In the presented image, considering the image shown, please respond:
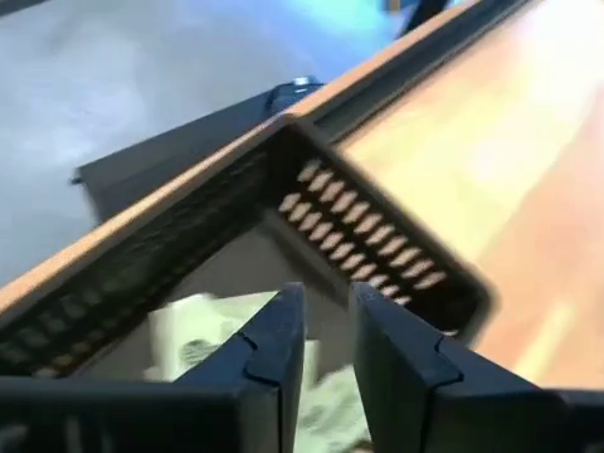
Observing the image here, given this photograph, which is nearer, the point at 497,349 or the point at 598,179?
the point at 497,349

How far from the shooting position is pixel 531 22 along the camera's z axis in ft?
1.183

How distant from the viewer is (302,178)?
0.183 m

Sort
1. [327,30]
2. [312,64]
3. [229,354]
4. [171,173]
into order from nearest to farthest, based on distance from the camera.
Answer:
[229,354] < [171,173] < [312,64] < [327,30]

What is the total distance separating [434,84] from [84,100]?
1210mm

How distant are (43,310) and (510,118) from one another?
303 mm

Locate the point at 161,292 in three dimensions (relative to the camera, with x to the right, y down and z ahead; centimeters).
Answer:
(-6.0, 2.8, 17.1)

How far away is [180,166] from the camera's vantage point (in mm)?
600

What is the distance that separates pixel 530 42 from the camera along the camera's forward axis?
346 mm

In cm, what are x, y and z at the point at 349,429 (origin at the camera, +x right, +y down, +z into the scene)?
(1.6, 7.0, 14.0)

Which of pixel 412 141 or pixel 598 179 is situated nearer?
pixel 412 141

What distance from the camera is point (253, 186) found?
0.180 meters

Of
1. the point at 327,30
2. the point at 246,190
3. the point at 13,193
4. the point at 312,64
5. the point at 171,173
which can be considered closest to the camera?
the point at 246,190

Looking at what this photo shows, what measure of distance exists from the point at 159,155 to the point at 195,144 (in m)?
0.059

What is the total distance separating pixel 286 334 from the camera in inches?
2.90

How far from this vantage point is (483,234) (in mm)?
242

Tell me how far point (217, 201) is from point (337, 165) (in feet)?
0.170

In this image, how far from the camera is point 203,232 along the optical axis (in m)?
0.168

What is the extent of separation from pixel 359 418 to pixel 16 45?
1.554 m

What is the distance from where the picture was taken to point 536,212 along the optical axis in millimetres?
262

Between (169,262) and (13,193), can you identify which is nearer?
(169,262)

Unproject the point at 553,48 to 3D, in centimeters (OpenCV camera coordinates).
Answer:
(20.8, -14.8, 35.1)

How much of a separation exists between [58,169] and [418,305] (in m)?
1.152
